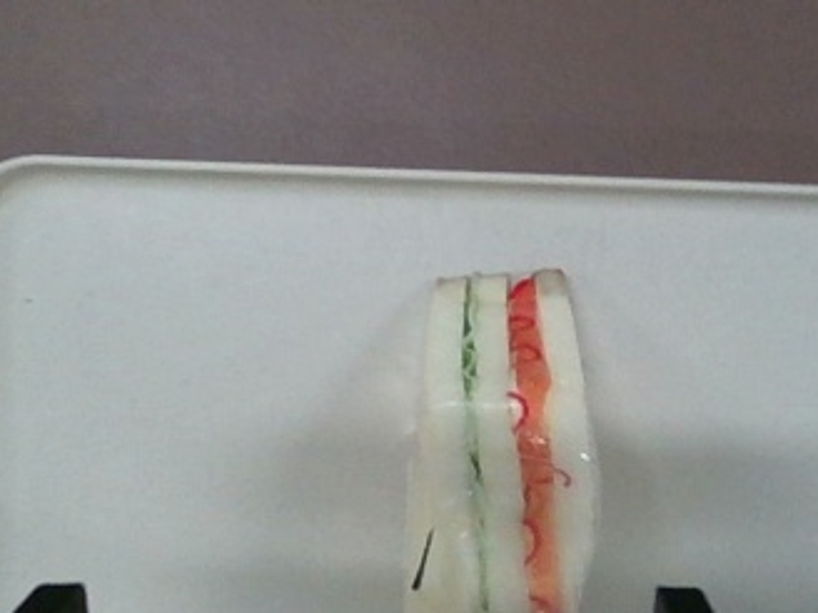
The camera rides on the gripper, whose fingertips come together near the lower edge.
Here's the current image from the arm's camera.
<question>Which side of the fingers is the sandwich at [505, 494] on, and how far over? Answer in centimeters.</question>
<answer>3.0 to the right</answer>
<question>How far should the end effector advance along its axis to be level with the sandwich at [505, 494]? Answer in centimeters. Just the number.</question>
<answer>13.0</answer>
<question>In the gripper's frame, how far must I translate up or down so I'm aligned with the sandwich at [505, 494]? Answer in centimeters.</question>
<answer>3.2 down</answer>
